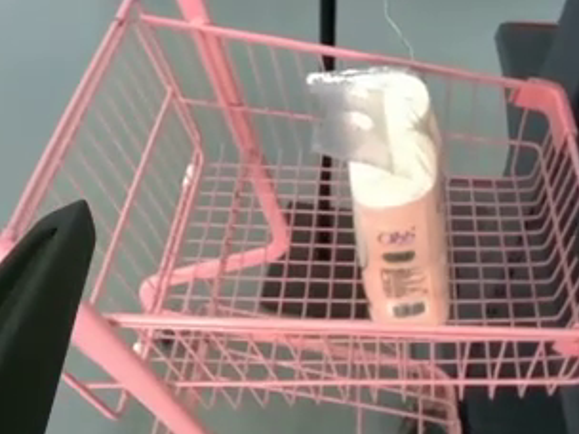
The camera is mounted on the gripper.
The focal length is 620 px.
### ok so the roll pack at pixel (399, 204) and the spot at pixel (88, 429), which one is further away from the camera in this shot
spot at pixel (88, 429)

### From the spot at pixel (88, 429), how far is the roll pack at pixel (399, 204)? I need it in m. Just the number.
0.877

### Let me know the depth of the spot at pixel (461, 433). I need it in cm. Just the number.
98.3

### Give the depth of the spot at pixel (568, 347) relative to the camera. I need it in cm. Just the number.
45.7

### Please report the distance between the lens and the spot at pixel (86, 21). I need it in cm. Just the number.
200.6

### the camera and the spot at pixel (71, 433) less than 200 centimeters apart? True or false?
True

